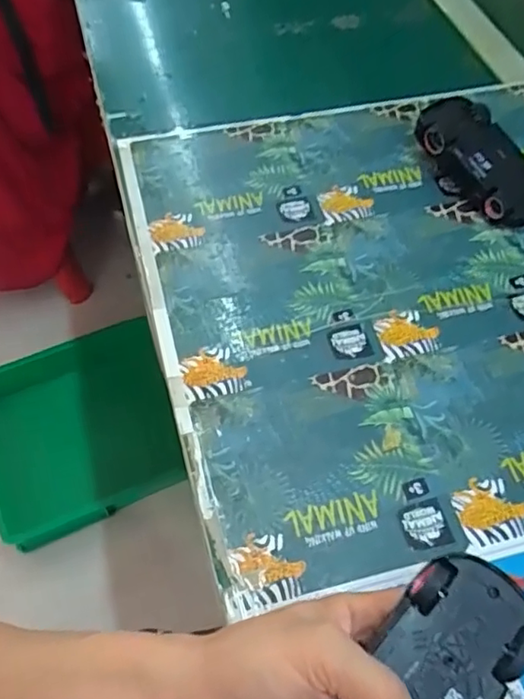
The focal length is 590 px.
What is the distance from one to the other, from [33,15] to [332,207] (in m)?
0.746

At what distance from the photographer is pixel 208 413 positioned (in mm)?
391

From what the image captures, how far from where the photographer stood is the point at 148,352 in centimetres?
126.0

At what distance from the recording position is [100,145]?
4.023 ft

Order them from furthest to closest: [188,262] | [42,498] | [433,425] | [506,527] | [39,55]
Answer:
[42,498]
[39,55]
[188,262]
[433,425]
[506,527]

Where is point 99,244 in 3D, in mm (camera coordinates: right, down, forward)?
(-371, -237, 1367)

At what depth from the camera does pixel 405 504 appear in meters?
0.356

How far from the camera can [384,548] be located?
34.0cm

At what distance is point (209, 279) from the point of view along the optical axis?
0.457m

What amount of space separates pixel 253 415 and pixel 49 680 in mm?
191

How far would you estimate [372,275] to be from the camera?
461 millimetres

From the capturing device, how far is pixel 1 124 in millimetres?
1143

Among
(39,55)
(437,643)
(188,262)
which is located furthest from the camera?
(39,55)

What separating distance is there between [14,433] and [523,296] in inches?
41.73

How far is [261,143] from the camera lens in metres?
0.550

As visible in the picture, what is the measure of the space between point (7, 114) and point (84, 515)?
2.464 ft

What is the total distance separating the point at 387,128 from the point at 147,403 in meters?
0.852

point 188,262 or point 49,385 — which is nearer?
point 188,262

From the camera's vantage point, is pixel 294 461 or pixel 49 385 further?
pixel 49 385

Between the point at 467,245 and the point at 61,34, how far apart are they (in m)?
0.828

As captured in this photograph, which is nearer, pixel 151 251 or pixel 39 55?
pixel 151 251

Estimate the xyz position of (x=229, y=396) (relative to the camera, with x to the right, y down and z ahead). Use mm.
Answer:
(-22, 33, 398)

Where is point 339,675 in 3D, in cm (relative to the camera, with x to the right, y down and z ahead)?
(3.2, 13.3, 22.8)
